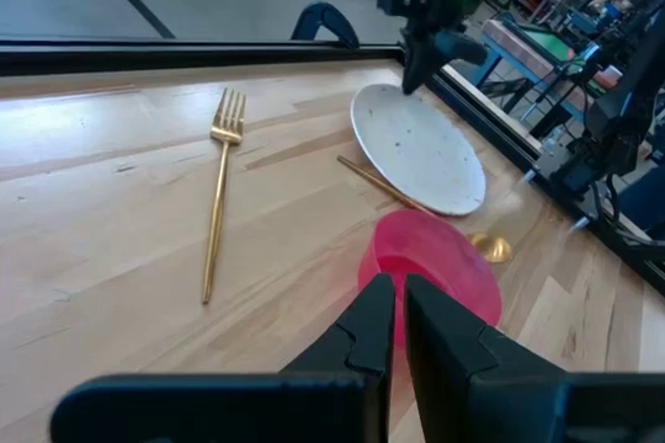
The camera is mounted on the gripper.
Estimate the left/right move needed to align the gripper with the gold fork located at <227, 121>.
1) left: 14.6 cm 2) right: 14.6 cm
1)
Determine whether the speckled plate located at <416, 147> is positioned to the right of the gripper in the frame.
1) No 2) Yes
2)
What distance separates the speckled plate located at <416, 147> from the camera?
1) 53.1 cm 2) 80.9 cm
1)
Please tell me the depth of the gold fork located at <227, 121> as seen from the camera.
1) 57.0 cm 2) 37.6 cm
2)
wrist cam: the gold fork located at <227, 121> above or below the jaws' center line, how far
Up: 2.0 cm
